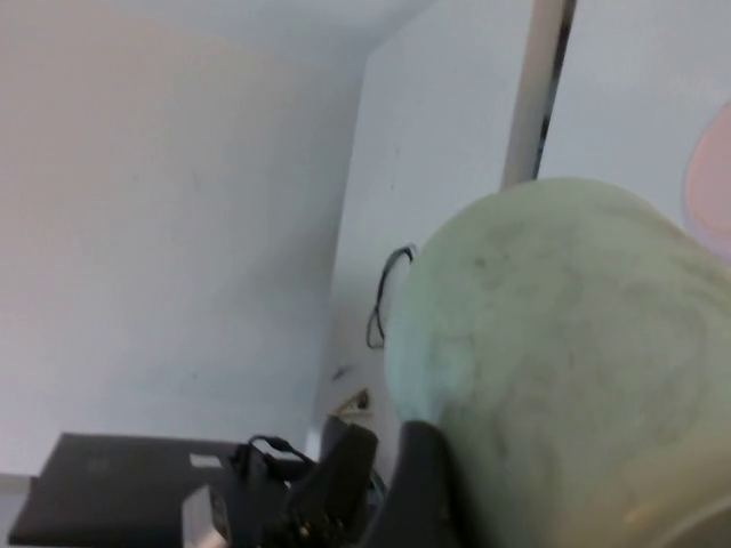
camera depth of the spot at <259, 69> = 106 cm.
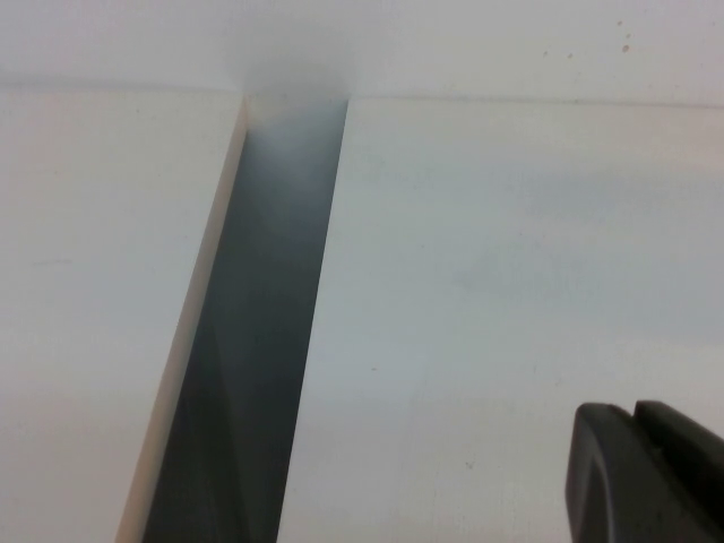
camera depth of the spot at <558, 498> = 34 cm.
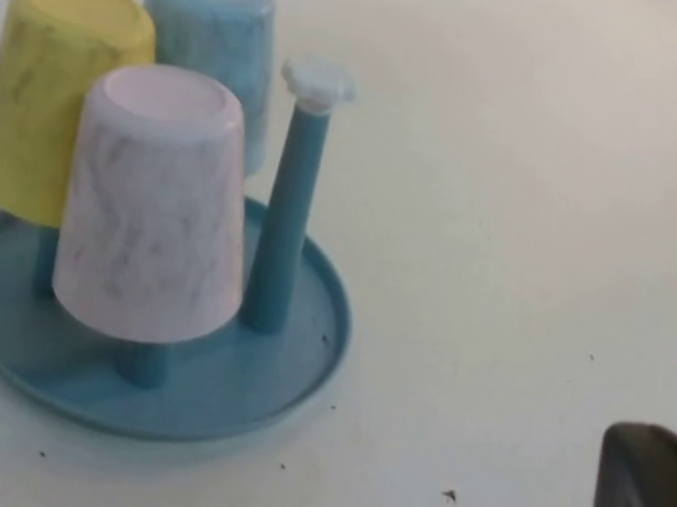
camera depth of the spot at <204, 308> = 39 cm.
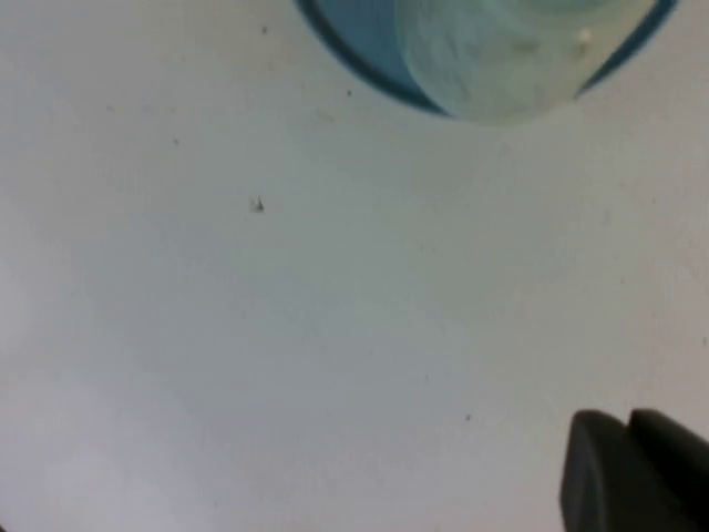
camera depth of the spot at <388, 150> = 31 cm.
